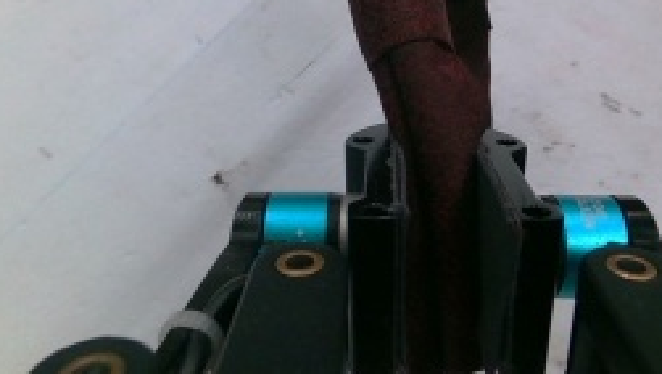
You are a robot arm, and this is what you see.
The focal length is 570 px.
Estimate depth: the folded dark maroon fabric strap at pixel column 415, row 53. Maybe 0.082 metres.
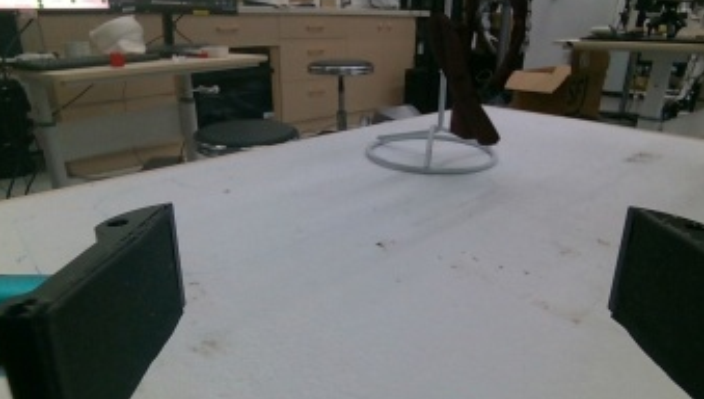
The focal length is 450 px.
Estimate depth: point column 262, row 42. Maybe 2.702 metres.
